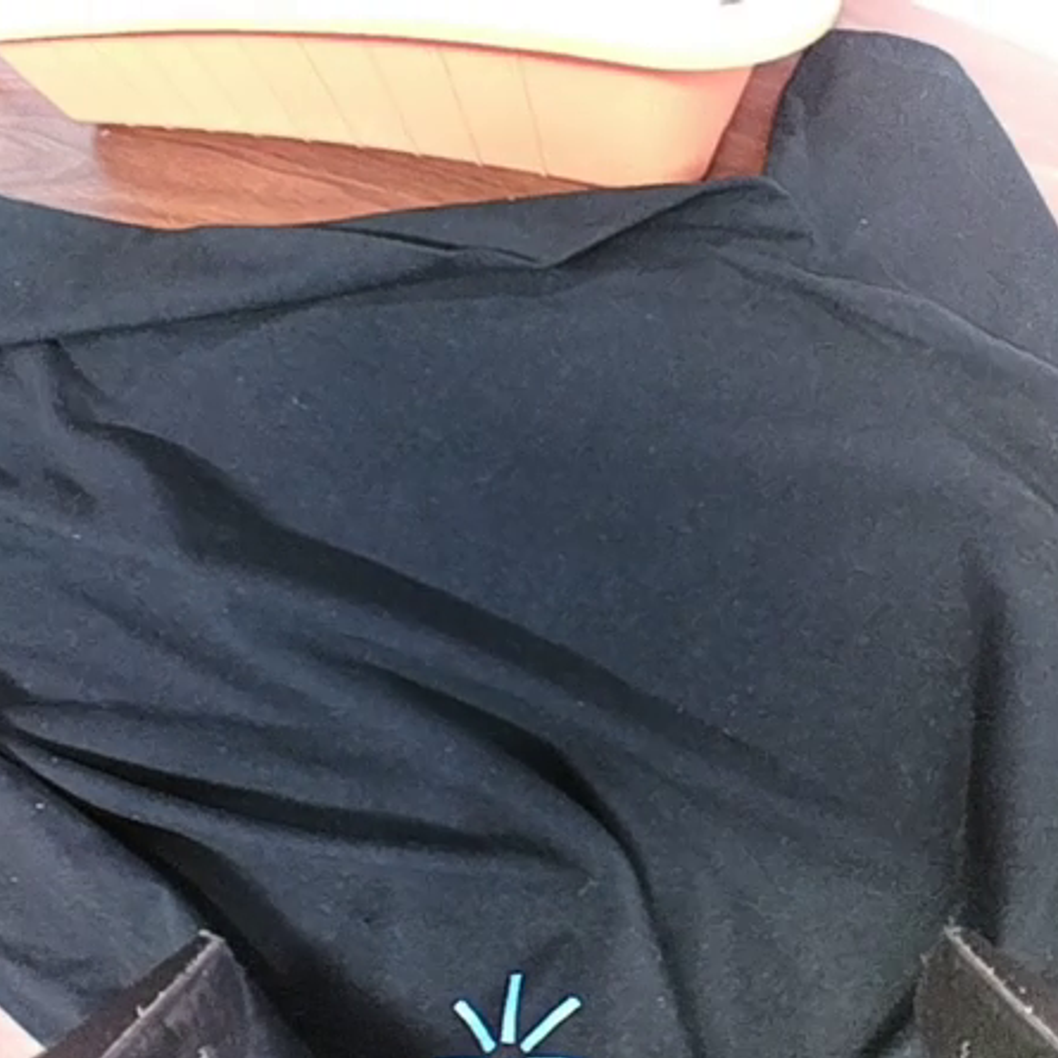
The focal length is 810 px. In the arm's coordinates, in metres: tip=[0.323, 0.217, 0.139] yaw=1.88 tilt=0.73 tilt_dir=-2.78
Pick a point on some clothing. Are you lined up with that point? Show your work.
Clothing: at (640, 605)
Spot straight below the gripper: (607, 901)
Offset right in the image: about 0.012 m
Offset up in the image: about 0.084 m
Image right, in the arm's axes = (cos(yaw), sin(yaw)) = (cos(1.88), sin(1.88)) = (-0.304, 0.953)
Image up, in the arm's axes = (-sin(yaw), cos(yaw)) = (-0.953, -0.304)
Move = offset right * image right + offset up * image up = 0.012 * (-0.304, 0.953) + 0.084 * (-0.953, -0.304) = (-0.084, -0.014) m
Target = tip + move = (0.323, 0.217) + (-0.084, -0.014) = (0.239, 0.203) m
Length of the move = sqrt((-0.084)^2 + (-0.014)^2) = 0.085 m
Lined up (within 0.02 m)? 0.085 >= 0.02, so no
